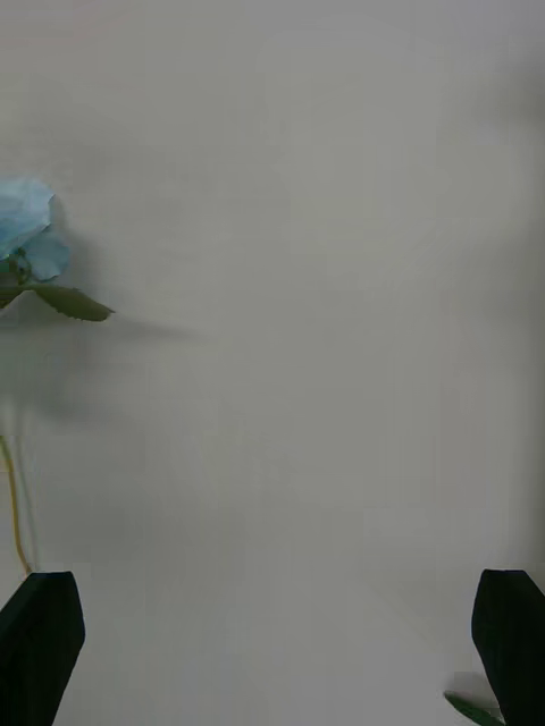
What's the range from the camera to the spot at (172, 33) in cm?
Answer: 25.5 centimeters.
Could you estimate how far the spot at (296, 55) is from the camera in cm?
Answer: 24.2 centimeters, roughly.
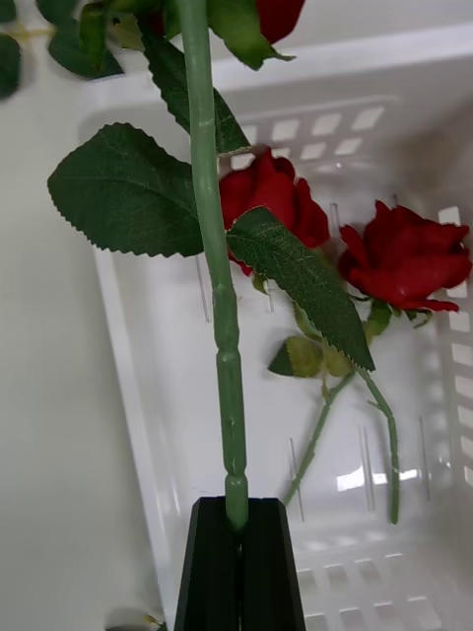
What's the range from the camera to the spot at (54, 380) in cm?
Answer: 31.5 centimeters.
Could you estimate how far the spot at (387, 528) is from the camera in cm?
Answer: 31.9 centimeters, roughly.
